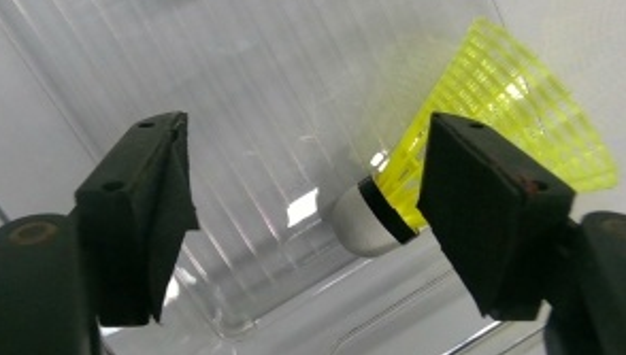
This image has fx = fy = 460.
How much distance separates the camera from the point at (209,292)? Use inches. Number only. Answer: 6.9
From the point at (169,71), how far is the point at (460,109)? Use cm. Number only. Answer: 9.5
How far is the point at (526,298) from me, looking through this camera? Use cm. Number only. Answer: 8.7
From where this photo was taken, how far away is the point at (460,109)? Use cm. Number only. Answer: 13.8
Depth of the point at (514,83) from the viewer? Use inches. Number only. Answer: 4.9
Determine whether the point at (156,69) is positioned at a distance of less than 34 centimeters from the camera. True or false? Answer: True
